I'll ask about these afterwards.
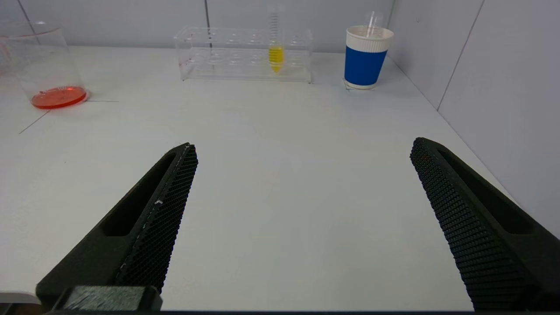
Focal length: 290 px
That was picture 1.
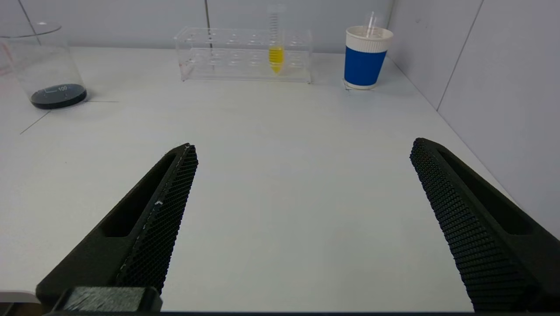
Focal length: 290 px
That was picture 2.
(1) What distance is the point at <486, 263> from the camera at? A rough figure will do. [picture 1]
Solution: Approximately 78 millimetres.
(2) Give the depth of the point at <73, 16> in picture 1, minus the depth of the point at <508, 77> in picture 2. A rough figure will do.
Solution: 313 millimetres.
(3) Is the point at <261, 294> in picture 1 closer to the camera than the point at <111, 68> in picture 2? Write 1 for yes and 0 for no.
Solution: 1
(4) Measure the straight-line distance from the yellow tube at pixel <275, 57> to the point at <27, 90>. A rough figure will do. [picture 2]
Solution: Approximately 376 millimetres.
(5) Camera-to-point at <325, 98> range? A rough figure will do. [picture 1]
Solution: Approximately 473 millimetres.
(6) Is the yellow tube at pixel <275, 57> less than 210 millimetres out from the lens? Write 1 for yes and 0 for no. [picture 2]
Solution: 0
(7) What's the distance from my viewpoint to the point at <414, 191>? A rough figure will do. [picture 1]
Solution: Approximately 303 millimetres.
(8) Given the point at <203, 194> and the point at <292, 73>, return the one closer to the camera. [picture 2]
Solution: The point at <203, 194>.
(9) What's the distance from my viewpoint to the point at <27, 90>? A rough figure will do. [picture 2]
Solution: Approximately 405 millimetres.
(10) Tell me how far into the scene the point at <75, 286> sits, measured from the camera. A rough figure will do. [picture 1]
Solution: Approximately 63 millimetres.
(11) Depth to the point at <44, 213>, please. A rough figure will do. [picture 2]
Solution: Approximately 269 millimetres.
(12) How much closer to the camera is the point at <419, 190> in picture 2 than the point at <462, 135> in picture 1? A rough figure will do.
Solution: 82 millimetres.
